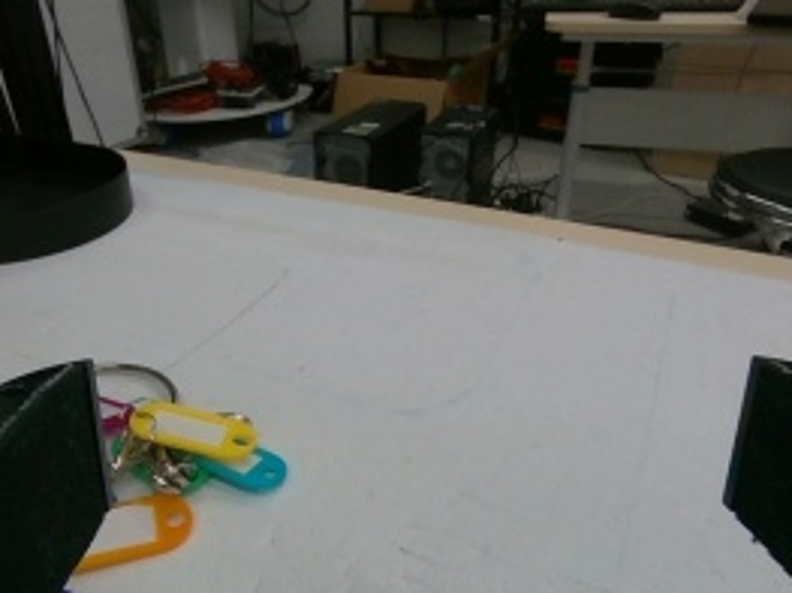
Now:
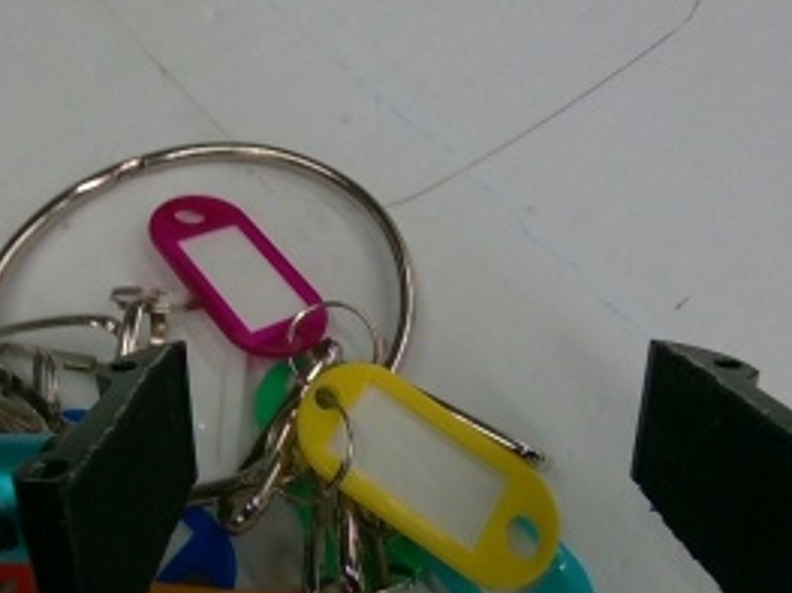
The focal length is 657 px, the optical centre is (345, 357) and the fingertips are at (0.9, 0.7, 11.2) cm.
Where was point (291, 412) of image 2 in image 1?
[127, 430]
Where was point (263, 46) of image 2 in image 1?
[77, 334]
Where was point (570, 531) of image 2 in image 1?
[263, 440]
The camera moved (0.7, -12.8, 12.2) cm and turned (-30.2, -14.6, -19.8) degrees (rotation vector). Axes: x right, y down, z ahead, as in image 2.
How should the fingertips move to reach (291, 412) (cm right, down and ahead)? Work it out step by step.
In image 1: (127, 430)
Lens distortion: small
Corrected for the turn = (127, 430) rotated by (30.2, 14.6, 19.8) degrees = (340, 21)
Parallax in y = 21 − 412 = -391 px
Pixels from centre = 21 − 357 = -336 px
Depth = (focal length × move down − pixels from centre × move ahead) ÷ parallax = (657 × (-12.8) − (-336) × 12.2) ÷ (-391) = (-8409.6 − (-4099.2)) ÷ (-391) = -4310.4 ÷ (-391) = 11.0 cm
Right of the camera = (x − centre x) × depth ÷ focal length = (291 − 345) × 11.0 ÷ 657 = -0.9 cm
Down from the camera = (y − centre y) × depth ÷ focal length = (412 − 357) × 11.0 ÷ 657 = 0.9 cm
From the fingertips = (right, down, depth) − fingertips = (-0.9, 0.9, 11.0) − (0.9, 0.7, 11.2) = (-1.8, 0.2, -0.2) cm
Would closing now pinch that exact spot? yes
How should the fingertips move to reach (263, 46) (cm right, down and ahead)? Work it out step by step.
In image 1: (77, 334)
Lens distortion: small
Corrected for the turn = (77, 334) rotated by (30.2, 14.6, 19.8) degrees = (315, -115)
Parallax in y = -115 − 46 = -161 px
Pixels from centre = -115 − 357 = -472 px
Depth = (focal length × move down − pixels from centre × move ahead) ÷ parallax = (657 × (-12.8) − (-472) × 12.2) ÷ (-161) = (-8409.6 − (-5758.4)) ÷ (-161) = -2651.2 ÷ (-161) = 16.5 cm
Right of the camera = (x − centre x) × depth ÷ focal length = (263 − 345) × 16.5 ÷ 657 = -2.1 cm
Down from the camera = (y − centre y) × depth ÷ focal length = (46 − 357) × 16.5 ÷ 657 = -7.8 cm
From the fingertips = (right, down, depth) − fingertips = (-2.1, -7.8, 16.5) − (0.9, 0.7, 11.2) = (-3.0, -8.5, 5.3) cm
Would closing now pinch that exact spot? no
